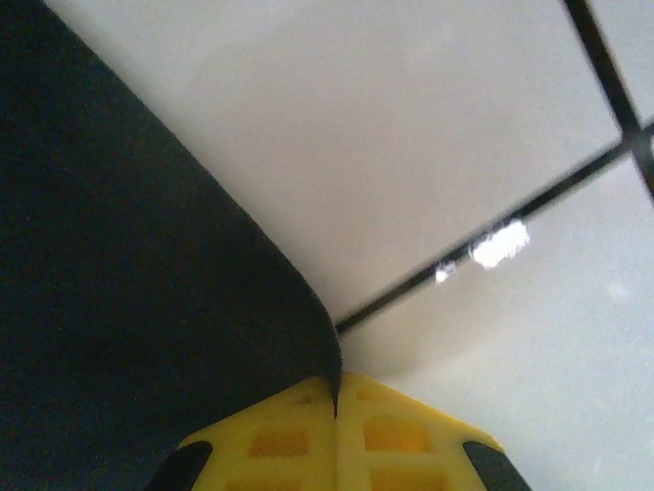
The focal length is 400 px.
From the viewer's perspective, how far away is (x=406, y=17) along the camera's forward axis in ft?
0.238

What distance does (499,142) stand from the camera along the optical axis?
8.0 centimetres

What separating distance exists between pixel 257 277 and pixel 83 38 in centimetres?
5.5

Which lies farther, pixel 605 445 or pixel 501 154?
pixel 605 445

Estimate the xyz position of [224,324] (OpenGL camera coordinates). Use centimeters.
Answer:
(-2.3, -1.7, -9.0)

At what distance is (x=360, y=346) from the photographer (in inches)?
3.78

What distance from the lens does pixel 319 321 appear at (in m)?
0.089

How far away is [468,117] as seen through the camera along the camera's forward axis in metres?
0.078

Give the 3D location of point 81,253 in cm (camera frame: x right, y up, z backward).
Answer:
(-5.2, -0.1, -8.4)

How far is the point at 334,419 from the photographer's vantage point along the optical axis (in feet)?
0.228

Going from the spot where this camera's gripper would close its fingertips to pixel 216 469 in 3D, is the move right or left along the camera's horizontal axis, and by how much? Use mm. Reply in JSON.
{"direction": "left", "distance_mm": 18}

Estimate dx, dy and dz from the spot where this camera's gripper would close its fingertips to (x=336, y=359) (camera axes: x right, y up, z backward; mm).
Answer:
(0, 9, 1)

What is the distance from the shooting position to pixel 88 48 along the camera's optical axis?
0.236 feet

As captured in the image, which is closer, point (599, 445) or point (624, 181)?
point (624, 181)

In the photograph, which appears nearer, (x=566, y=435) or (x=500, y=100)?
(x=500, y=100)

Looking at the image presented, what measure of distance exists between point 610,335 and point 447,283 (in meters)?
0.043

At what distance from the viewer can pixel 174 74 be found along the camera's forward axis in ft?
0.247

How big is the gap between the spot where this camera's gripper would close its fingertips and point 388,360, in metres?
0.016

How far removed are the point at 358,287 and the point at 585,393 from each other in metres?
0.066

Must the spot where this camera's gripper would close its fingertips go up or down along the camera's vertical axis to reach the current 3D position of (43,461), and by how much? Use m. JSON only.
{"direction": "down", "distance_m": 0.020}

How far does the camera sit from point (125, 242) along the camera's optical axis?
84mm

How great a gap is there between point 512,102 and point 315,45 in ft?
0.129

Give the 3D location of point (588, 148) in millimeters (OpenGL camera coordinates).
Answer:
(53, 20, -81)

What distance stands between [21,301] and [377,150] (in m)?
0.083
